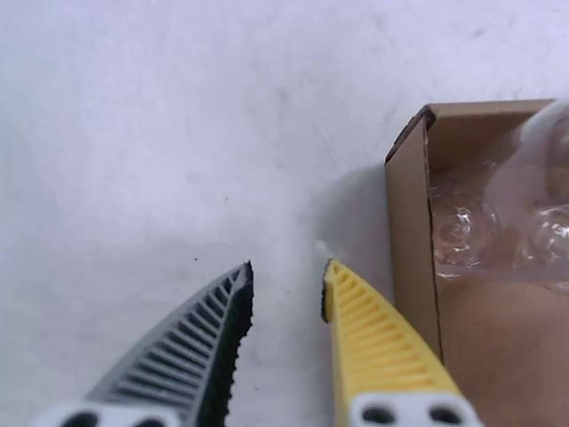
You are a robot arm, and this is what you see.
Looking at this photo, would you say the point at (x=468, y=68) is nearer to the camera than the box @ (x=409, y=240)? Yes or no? No
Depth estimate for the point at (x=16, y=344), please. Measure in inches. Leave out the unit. 5.7
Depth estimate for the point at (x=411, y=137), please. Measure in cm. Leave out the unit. 12.4
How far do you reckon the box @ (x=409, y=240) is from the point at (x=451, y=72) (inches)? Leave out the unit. 3.2
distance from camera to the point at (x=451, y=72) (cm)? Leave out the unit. 16.7
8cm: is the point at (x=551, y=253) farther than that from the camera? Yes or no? Yes
